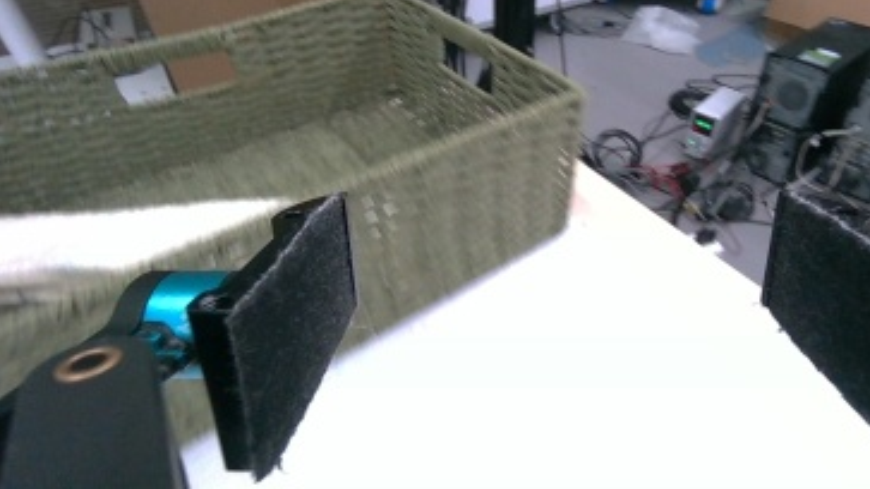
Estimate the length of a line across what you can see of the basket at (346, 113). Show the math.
Actual size: about 35.2 cm
Edges: (81, 56), (549, 234)
Size in pixels = sqrt((549 - 81)^2 + (234 - 56)^2) = 501 px
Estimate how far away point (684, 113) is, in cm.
183.2
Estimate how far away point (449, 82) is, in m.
0.442
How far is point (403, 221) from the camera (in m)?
0.282
